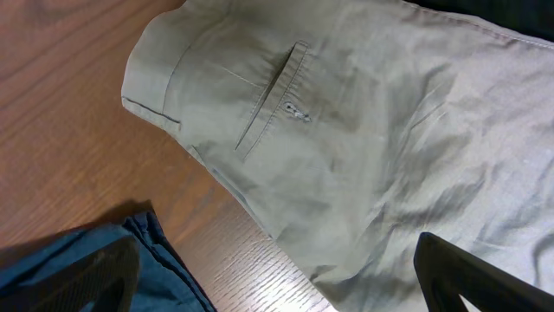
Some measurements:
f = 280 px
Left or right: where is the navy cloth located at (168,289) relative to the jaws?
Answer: left
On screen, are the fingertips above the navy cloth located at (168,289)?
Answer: yes
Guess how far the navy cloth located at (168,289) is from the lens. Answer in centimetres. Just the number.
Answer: 29.2
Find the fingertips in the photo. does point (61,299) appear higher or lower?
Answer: lower
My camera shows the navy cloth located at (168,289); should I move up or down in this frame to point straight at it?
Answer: down
